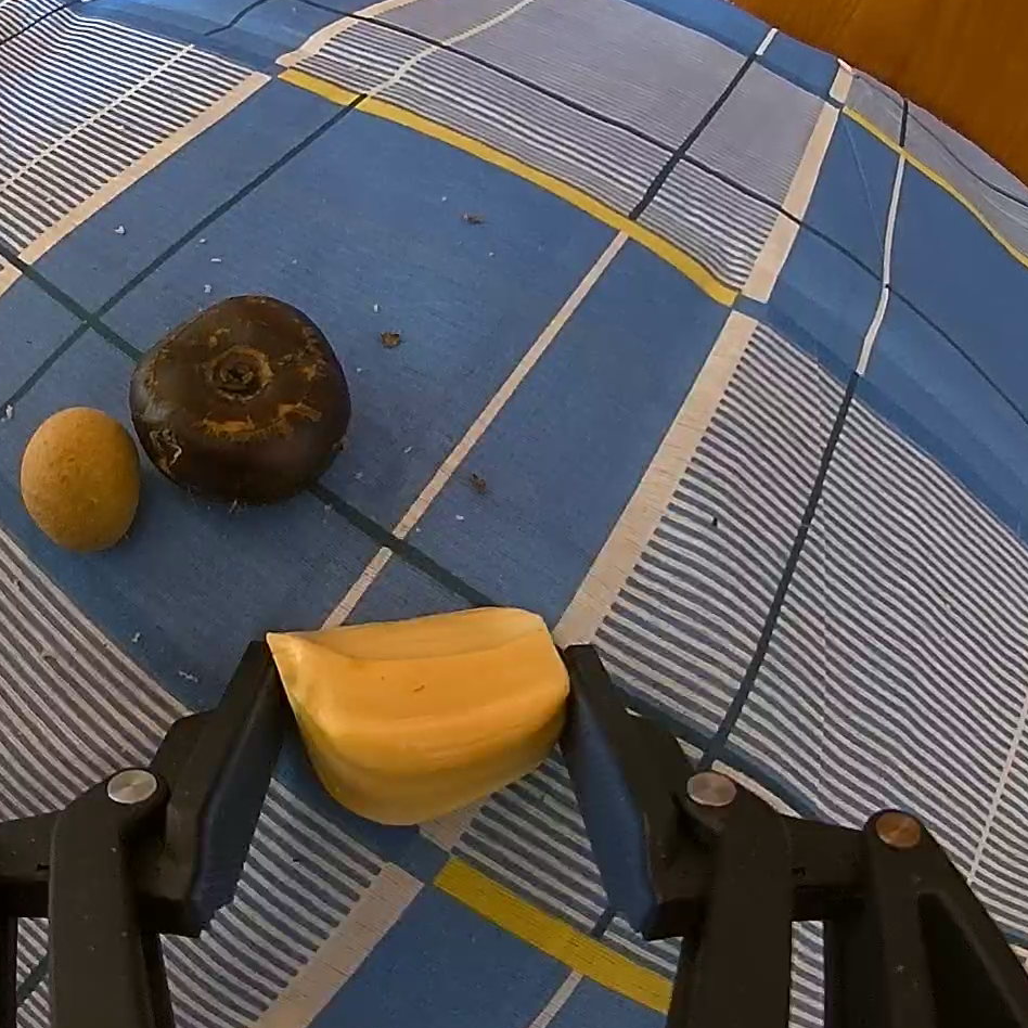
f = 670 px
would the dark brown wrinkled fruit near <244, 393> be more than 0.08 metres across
no

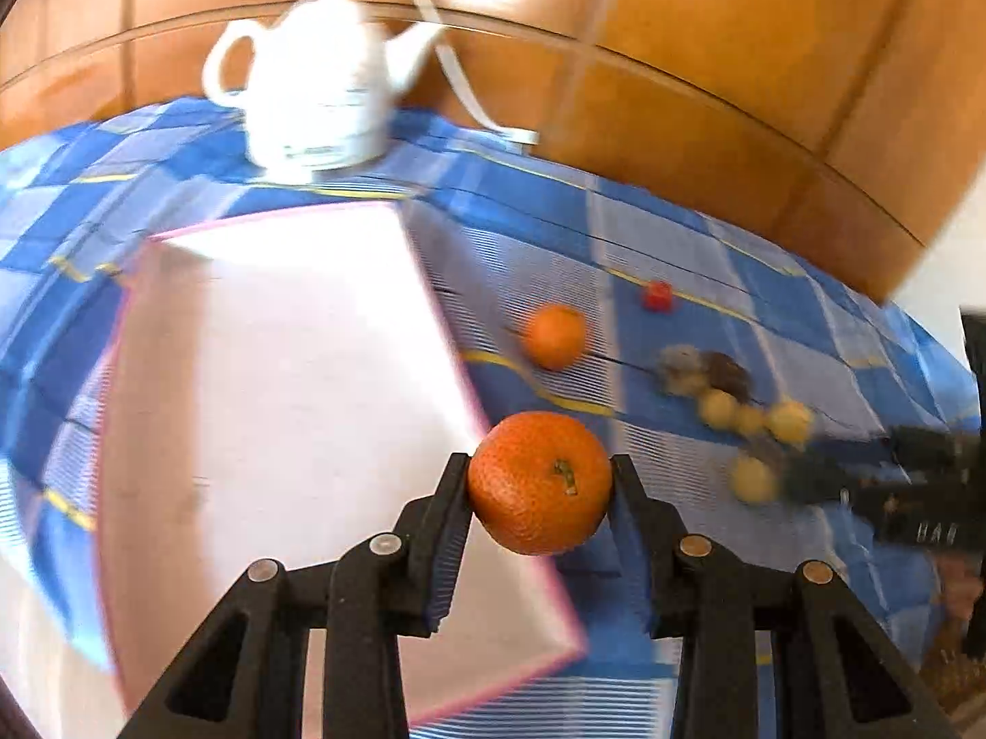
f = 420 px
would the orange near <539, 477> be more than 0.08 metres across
no

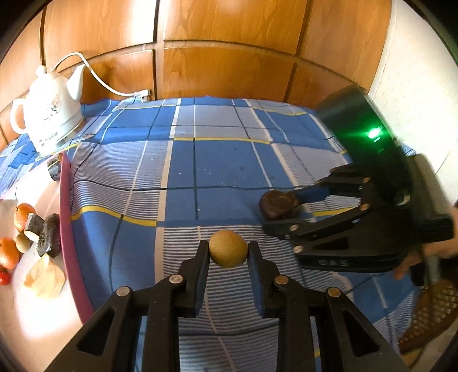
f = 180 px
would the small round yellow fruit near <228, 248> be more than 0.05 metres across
no

